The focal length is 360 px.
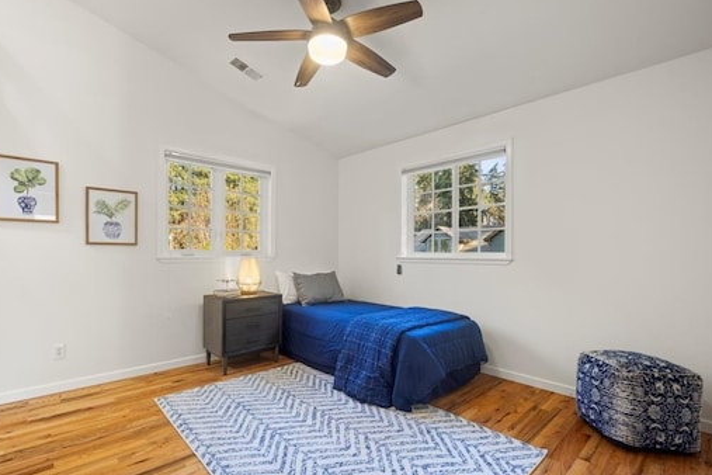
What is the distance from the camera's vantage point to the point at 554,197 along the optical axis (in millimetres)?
3149

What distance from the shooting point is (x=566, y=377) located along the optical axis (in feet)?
9.81

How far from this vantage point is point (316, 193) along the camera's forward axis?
4.75 meters

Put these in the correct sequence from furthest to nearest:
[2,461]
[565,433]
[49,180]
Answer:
[49,180] > [565,433] > [2,461]

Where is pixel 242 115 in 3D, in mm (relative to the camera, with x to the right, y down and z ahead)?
(-1266, -1327, 4041)

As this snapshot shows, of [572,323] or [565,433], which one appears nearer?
[565,433]

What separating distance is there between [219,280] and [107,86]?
2014 millimetres

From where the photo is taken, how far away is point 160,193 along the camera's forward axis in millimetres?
3414

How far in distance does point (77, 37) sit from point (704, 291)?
5.05 meters

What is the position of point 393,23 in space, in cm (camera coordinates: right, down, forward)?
(22, -126, 225)

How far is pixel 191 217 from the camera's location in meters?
3.71

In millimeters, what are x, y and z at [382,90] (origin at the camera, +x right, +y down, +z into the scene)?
(237, -1357, 3501)

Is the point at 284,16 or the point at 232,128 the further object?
the point at 232,128

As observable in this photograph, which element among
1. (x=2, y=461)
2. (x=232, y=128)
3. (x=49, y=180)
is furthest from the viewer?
(x=232, y=128)

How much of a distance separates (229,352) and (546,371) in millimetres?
2819

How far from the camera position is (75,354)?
2.86m

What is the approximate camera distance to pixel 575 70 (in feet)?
9.54

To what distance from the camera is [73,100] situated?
2.96 metres

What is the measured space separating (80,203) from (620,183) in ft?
14.0

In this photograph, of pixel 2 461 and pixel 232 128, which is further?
pixel 232 128

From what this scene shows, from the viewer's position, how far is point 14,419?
231 centimetres

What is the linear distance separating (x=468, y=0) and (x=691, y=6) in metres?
1.26

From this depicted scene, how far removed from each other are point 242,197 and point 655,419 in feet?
12.8
